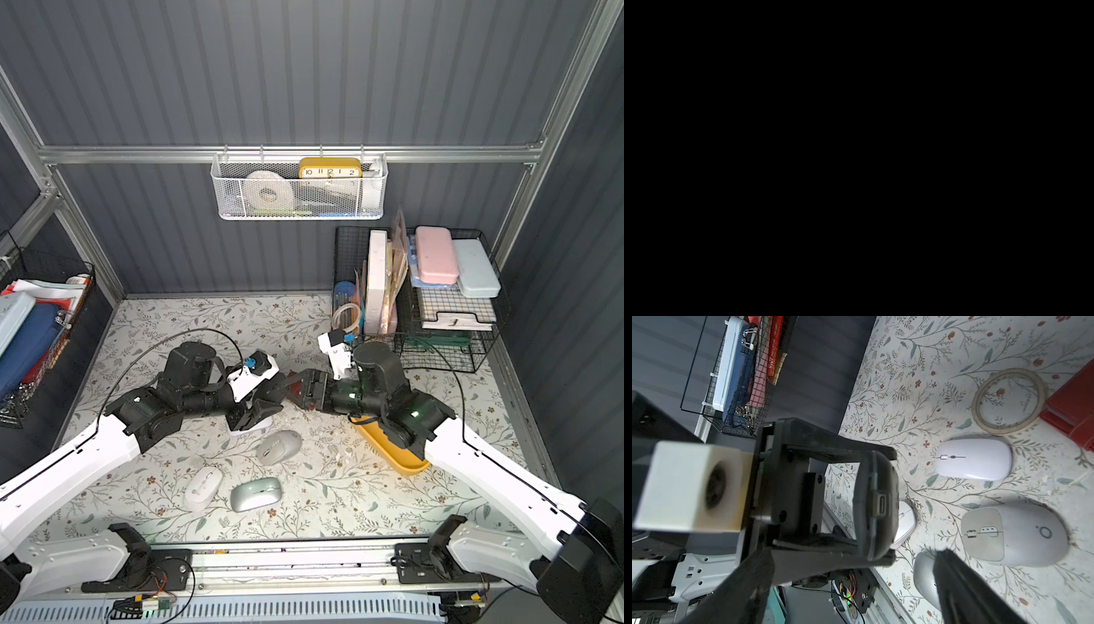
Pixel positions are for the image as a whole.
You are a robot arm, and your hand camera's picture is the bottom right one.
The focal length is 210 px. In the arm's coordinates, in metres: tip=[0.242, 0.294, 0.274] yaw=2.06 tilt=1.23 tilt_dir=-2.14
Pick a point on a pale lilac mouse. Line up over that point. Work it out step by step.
Pale lilac mouse: at (974, 457)
Going straight down, the gripper lands at: (1046, 564)
Gap right in the picture ≈ -0.040 m
Gap up in the picture ≈ 0.124 m
Picture right, in the arm's axes = (cos(yaw), sin(yaw)) = (cos(2.06), sin(2.06)) = (-0.470, 0.883)
Picture up, in the arm's axes = (-sin(yaw), cos(yaw)) = (-0.883, -0.470)
Move = gap right * picture right + gap up * picture up = -0.040 * (-0.470, 0.883) + 0.124 * (-0.883, -0.470) = (-0.091, -0.094) m
New position = tip + move = (0.242, 0.294) + (-0.091, -0.094) = (0.151, 0.200) m
Distance to move = sqrt((-0.091)^2 + (-0.094)^2) = 0.131 m
Lined up already (within 0.02 m)? 0.131 >= 0.02, so no
